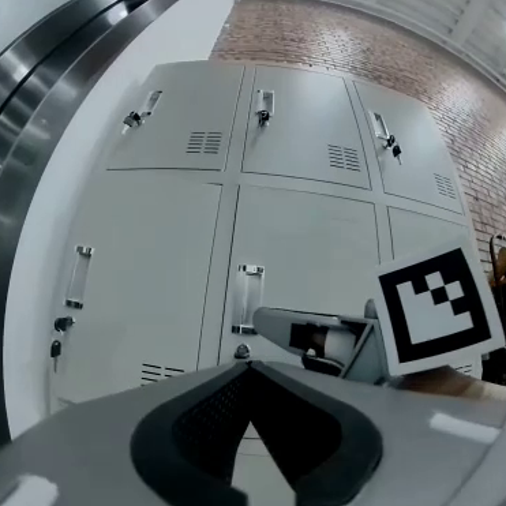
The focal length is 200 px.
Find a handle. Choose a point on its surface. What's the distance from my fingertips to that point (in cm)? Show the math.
Where the fingertips would meet: pixel (258, 362), depth ≈ 11.0 cm
Handle: pixel (250, 276), depth ≈ 32.0 cm
Forward = object depth - fingertip depth = 32.0 - 11.0 = 21.0 cm
Right of the fingertips ≈ 0.2 cm
Down from the fingertips ≈ -4.0 cm
Straight-line distance = √(forward² + right² + down²) = √(21.0² + 0.2² + (-4.0)²) = 21.4 cm
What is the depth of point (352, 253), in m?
0.330
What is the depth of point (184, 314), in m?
0.304
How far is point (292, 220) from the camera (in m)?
0.342
